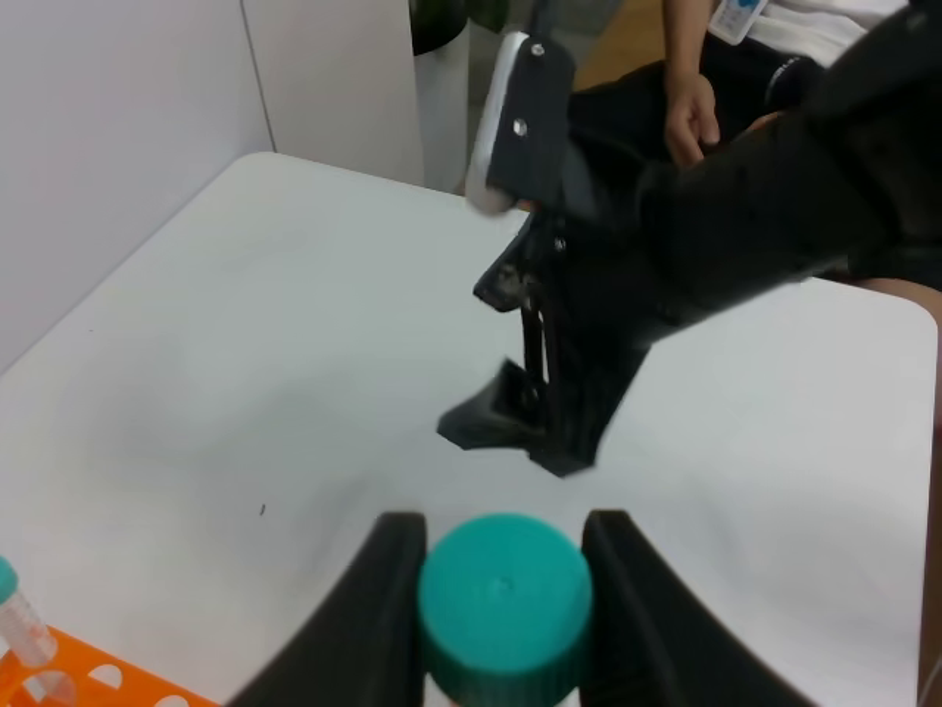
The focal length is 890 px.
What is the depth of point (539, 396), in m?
0.382
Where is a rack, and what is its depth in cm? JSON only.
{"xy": [59, 679], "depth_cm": 39.1}
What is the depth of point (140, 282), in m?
0.656
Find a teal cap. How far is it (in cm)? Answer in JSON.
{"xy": [504, 601], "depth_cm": 9.7}
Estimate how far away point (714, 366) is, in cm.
60.7
